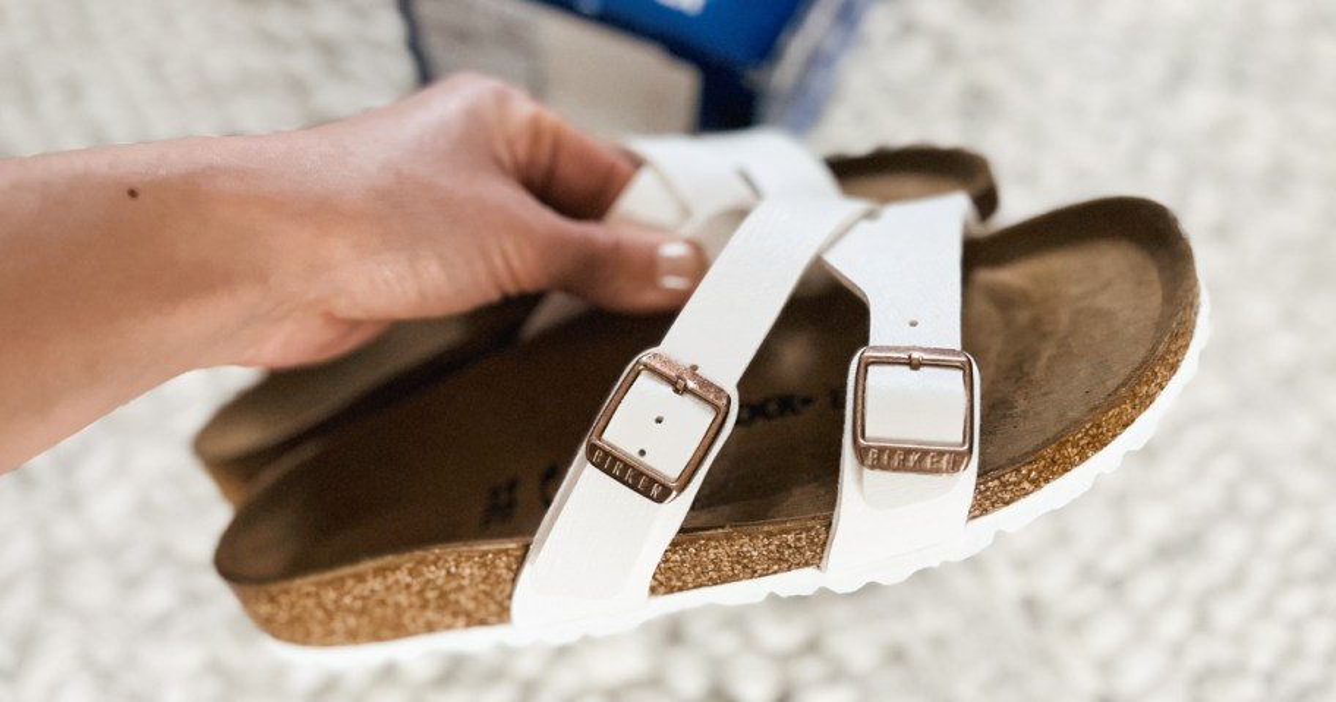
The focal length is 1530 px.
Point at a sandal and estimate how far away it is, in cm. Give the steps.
Pixel: (750, 452)
Endpoints: (230, 584), (1204, 298)
Size in pixels = √((1204 − 230)² + (584 − 298)²) = 1015 px
Physical size ≈ 24.2 cm
Depth = focal length × physical size / size in pixels = 1530 × 24.2 / 1015 = 36.5 cm
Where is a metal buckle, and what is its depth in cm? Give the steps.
Pixel: (636, 466)
Endpoints: (621, 482), (695, 367)
Size in pixels = √((695 − 621)² + (482 − 367)²) = 137 px
Physical size ≈ 3.1 cm
Depth = focal length × physical size / size in pixels = 1530 × 3.1 / 137 = 34.6 cm
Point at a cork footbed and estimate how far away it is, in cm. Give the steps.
Pixel: (766, 485)
Endpoints: (217, 566), (1191, 302)
Size in pixels = √((1191 − 217)² + (566 − 302)²) = 1009 px
Physical size ≈ 25.4 cm
Depth = focal length × physical size / size in pixels = 1530 × 25.4 / 1009 = 38.5 cm
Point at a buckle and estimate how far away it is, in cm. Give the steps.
Pixel: (686, 418)
Endpoints: (621, 482), (695, 367)
Size in pixels = √((695 − 621)² + (482 − 367)²) = 137 px
Physical size ≈ 3.1 cm
Depth = focal length × physical size / size in pixels = 1530 × 3.1 / 137 = 34.6 cm
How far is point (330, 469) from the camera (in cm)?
41.3
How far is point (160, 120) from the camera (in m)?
0.531
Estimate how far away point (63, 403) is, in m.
0.337
